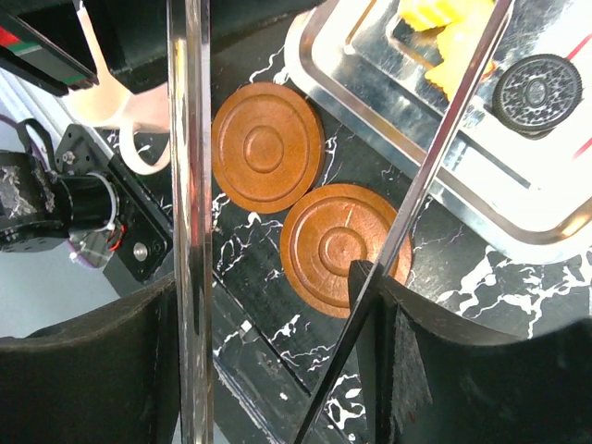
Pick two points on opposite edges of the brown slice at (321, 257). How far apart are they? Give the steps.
Actual size ≈ 10.4 cm
Endpoints: (302, 297), (357, 185)
Apparent size = √((357 - 302)² + (297 - 185)²) = 125 px
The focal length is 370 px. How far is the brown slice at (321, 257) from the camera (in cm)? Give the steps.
Depth = focal length · actual size / apparent size = 370 · 10.4 / 125 = 30.8 cm
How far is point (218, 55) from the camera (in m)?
0.33
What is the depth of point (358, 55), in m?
0.27
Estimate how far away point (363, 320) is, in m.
0.12
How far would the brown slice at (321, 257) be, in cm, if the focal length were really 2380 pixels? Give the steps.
Depth = focal length · actual size / apparent size = 2380 · 10.4 / 125 = 198.0 cm
